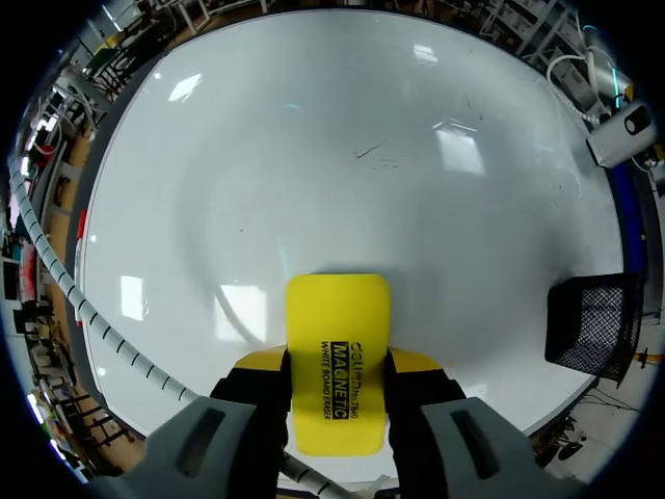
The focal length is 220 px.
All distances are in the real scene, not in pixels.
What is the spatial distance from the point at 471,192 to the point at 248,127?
0.574 feet

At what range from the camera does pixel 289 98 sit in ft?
0.47

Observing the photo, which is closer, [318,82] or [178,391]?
[178,391]

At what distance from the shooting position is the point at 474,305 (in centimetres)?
12.3

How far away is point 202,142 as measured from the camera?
5.47 inches

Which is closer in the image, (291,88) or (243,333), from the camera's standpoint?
(243,333)

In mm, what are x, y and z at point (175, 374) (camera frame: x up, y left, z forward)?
(-93, 126, 115)

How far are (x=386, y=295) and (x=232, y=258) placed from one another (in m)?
0.10

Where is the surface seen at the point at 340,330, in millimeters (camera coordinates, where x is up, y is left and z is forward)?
(-34, -1, 94)

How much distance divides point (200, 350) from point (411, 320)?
0.467 feet

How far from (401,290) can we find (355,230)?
0.04 m

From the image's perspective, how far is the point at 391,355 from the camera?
3.66 inches

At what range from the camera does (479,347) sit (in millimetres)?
119

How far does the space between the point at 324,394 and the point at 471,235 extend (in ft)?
0.43

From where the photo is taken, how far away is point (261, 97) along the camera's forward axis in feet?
0.47

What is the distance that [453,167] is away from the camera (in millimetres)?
136

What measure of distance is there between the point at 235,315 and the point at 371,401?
0.307 feet

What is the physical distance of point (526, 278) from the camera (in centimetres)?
12.5

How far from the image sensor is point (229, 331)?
0.12 meters

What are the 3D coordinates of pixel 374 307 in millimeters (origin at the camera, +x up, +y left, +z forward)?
(-24, -16, 95)
